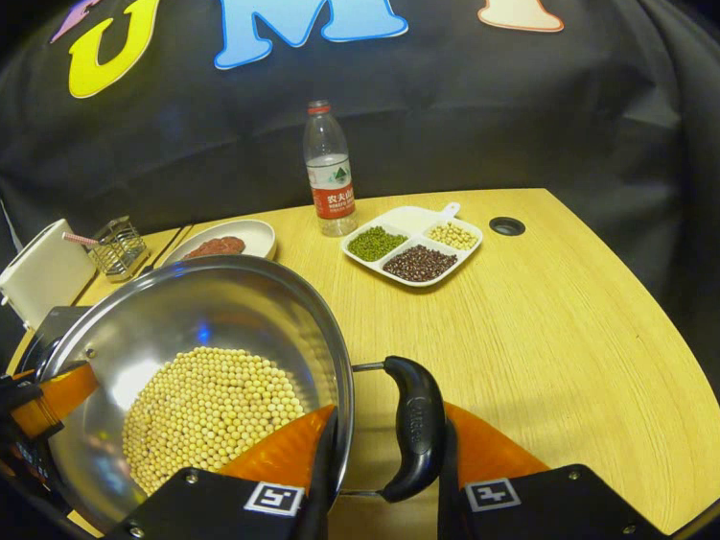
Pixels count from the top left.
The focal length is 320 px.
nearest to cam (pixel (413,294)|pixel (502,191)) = Pixel (413,294)
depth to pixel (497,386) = 228 mm
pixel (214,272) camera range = 220 mm
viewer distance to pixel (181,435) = 160 mm
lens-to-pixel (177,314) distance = 229 mm
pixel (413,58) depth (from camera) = 392 mm
